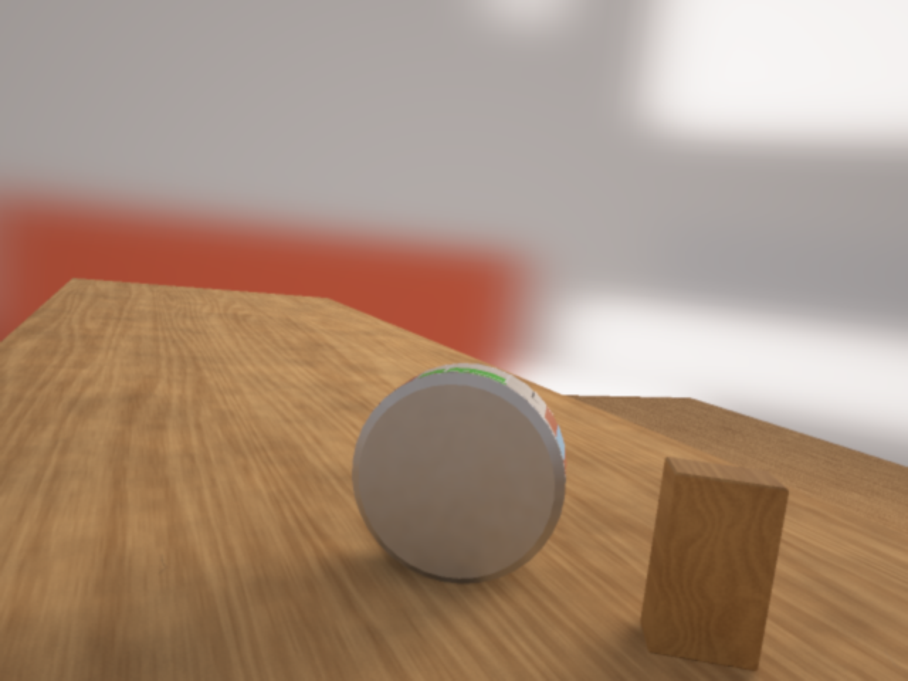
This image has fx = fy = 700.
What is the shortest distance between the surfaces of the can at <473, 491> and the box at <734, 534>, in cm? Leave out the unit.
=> 3
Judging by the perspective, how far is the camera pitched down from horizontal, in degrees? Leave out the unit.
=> 7
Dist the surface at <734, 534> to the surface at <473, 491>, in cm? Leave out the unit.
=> 9
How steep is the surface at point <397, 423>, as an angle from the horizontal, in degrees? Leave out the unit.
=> 90
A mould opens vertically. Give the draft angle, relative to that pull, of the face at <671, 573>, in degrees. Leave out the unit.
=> 0
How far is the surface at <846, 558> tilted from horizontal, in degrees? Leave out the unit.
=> 0
